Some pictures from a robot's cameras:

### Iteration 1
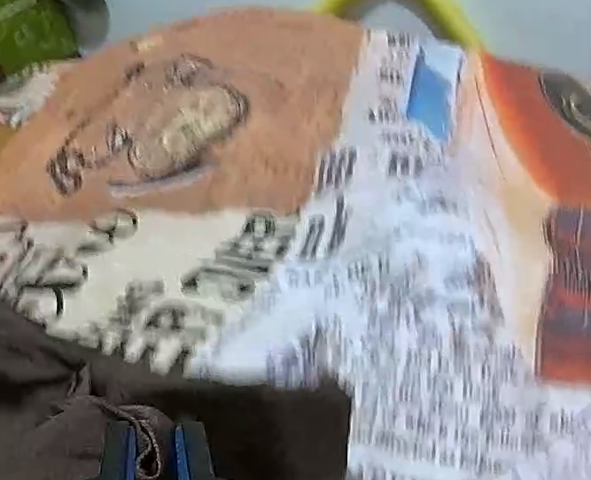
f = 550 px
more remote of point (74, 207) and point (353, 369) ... point (74, 207)
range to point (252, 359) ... 24.1 cm
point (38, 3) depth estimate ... 143.4 cm
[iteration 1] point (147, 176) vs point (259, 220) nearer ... point (259, 220)
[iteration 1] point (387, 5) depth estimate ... 129.2 cm

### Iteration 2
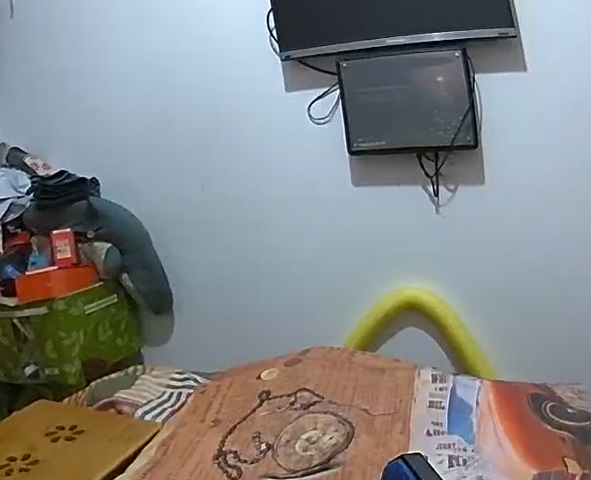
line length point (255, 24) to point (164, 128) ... 49.7 cm
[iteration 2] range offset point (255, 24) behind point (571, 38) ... 30.5 cm
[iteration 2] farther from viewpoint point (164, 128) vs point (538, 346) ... point (164, 128)
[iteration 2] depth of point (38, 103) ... 204.1 cm
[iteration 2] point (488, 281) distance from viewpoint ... 161.0 cm
